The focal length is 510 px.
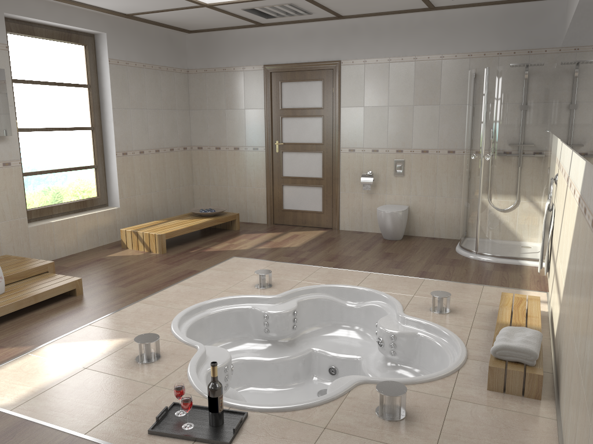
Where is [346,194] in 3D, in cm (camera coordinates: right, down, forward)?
(64, -35, 660)

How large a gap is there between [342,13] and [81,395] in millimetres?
4821

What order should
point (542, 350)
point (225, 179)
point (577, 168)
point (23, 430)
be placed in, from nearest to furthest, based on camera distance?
point (23, 430)
point (577, 168)
point (542, 350)
point (225, 179)

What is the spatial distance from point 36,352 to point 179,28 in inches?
187

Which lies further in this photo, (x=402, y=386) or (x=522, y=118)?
(x=522, y=118)

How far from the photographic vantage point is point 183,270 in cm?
495

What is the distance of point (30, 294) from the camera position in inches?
153

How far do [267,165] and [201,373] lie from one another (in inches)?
169

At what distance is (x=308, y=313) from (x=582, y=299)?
2.61 m

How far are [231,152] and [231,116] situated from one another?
19.7 inches

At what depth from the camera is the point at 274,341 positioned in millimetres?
4135

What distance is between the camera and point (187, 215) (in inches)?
261

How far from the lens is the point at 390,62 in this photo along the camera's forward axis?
19.9 feet

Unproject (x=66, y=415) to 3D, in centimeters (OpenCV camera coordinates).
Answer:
(-113, 95, 253)

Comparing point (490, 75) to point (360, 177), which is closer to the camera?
point (490, 75)

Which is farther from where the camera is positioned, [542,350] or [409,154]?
[409,154]

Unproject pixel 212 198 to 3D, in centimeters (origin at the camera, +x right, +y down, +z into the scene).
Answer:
(-122, -34, 746)

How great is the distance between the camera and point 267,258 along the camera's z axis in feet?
17.7

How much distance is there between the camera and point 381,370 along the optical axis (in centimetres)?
376

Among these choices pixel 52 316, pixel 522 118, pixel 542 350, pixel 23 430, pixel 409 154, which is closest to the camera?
pixel 23 430

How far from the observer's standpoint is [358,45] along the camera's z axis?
244 inches

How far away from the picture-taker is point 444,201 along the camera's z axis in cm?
611

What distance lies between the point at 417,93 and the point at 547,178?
187cm
